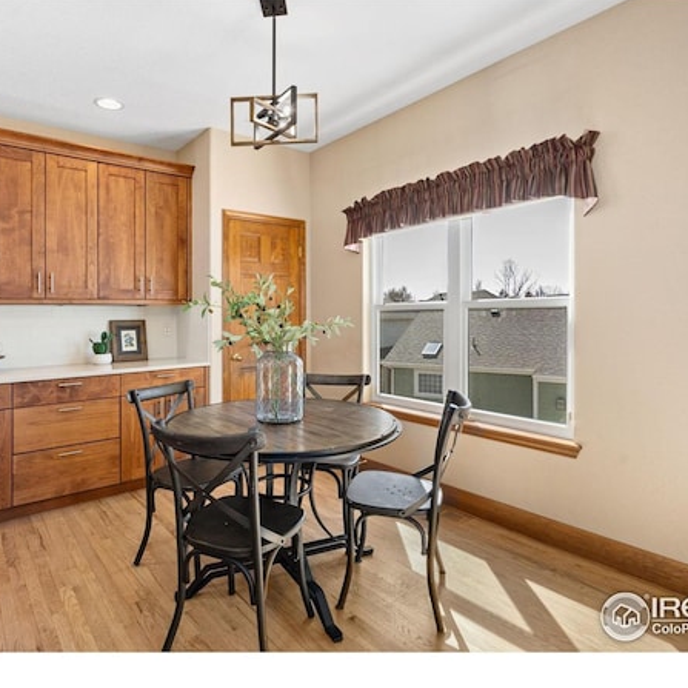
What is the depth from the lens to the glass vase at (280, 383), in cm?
227.9
